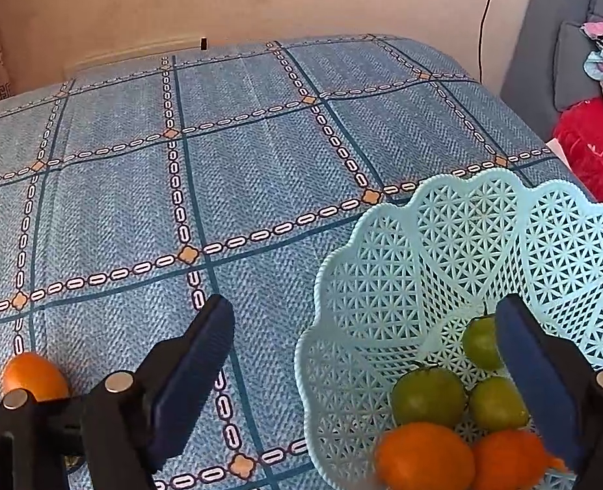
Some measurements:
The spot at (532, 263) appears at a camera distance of 22cm.
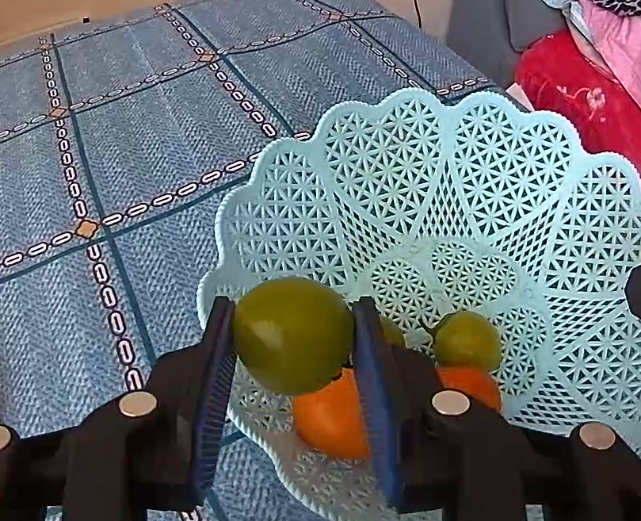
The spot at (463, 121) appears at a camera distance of 25cm.
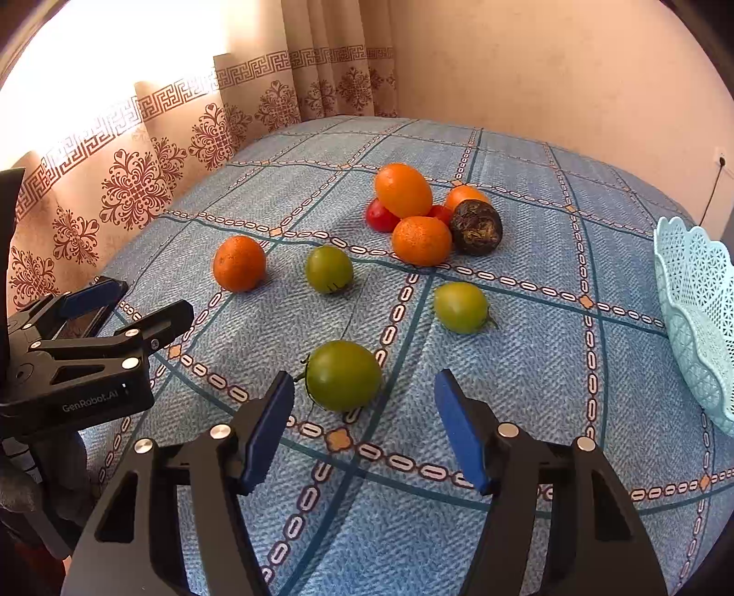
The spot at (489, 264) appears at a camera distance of 19cm.
